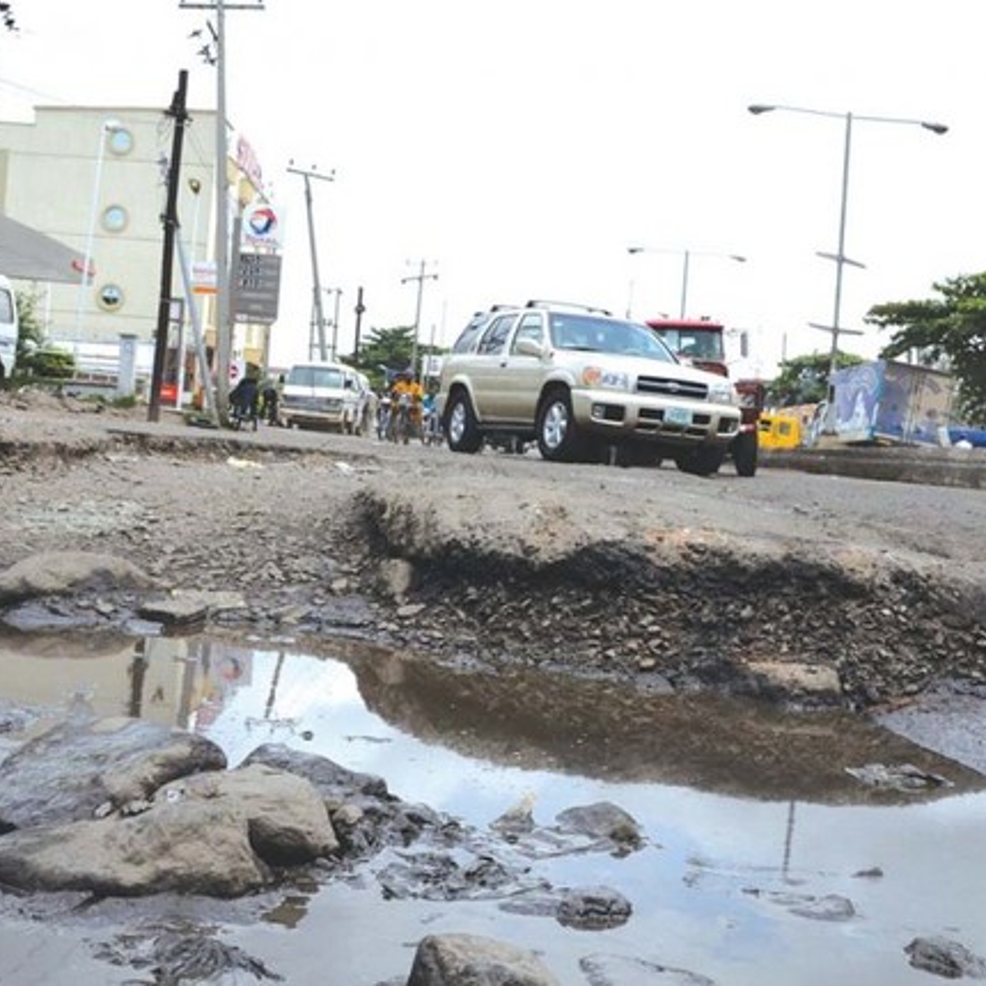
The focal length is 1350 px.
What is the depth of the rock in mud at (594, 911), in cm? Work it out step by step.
Opposite edges: (555, 909), (634, 909)
True size: about 15.9 cm
Size in pixels = 634 - 555 = 79 px
Distance from the camera = focal length * true size / size in pixels = 1350 * 15.9 / 79 = 271.7 cm
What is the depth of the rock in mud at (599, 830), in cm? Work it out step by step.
Opposite edges: (558, 814), (643, 845)
True size: about 22.2 cm
Size in pixels = sqrt((643 - 558)^2 + (845 - 814)^2) = 90 px
Distance from the camera = focal length * true size / size in pixels = 1350 * 22.2 / 90 = 333.0 cm
